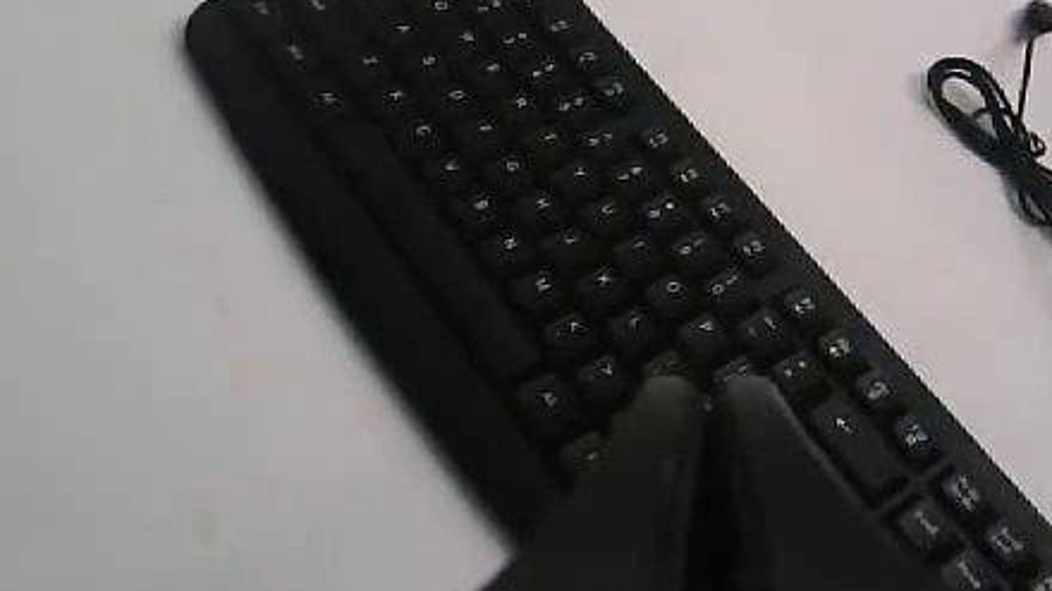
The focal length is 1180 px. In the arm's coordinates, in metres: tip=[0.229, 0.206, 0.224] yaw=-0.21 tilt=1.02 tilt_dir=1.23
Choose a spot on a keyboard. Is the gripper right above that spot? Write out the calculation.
Keyboard: at (527, 230)
Going straight down, the gripper lands: below the image
Error right in the image ≈ -0.005 m
Error up in the image ≈ 0.189 m
Image right, in the arm's axes = (cos(yaw), sin(yaw)) = (cos(-0.21), sin(-0.21)) = (0.978, -0.208)
Image up, in the arm's axes = (-sin(yaw), cos(yaw)) = (0.208, 0.978)
Move = error right × image right + error up × image up = -0.005 × (0.978, -0.208) + 0.189 × (0.208, 0.978) = (0.034, 0.186) m
Target = tip + move = (0.229, 0.206) + (0.034, 0.186) = (0.263, 0.392) m
Length of the move = √(0.034² + 0.186²) = 0.189 m
Lined up (within 0.02 m)? 0.189 ≥ 0.02, so no
